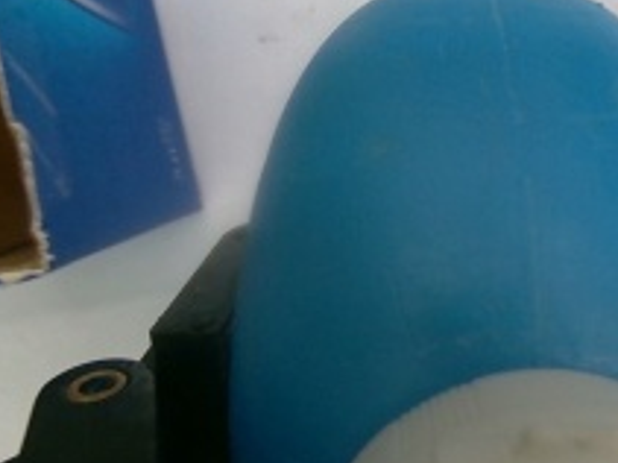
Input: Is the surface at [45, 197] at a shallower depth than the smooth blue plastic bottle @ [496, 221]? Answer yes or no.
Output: no
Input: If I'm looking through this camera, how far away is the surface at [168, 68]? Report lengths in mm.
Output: about 361 millimeters
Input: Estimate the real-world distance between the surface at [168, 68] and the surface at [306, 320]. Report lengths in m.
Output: about 0.315 meters
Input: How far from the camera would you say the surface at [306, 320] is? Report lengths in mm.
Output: about 72 millimeters
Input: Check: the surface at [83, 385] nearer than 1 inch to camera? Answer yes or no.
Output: no
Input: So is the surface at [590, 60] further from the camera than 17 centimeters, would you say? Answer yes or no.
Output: no
